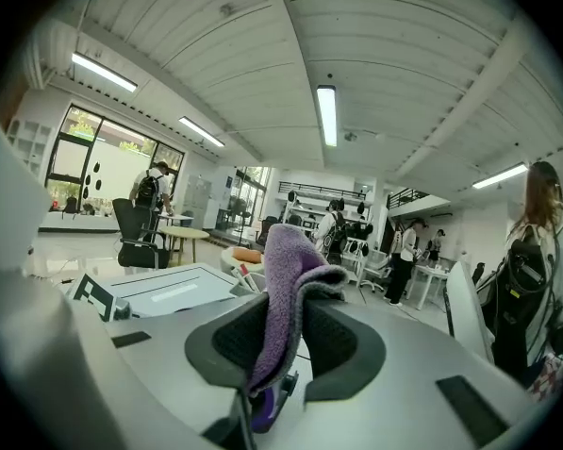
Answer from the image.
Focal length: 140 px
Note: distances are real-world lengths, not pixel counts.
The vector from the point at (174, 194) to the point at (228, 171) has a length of 6.6 ft.
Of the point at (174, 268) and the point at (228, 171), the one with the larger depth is the point at (228, 171).
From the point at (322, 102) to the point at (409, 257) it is 8.9 ft.
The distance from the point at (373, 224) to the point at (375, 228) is 0.4 ft.
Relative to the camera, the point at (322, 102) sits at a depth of 4.2 ft.
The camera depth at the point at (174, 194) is 12.3 ft.
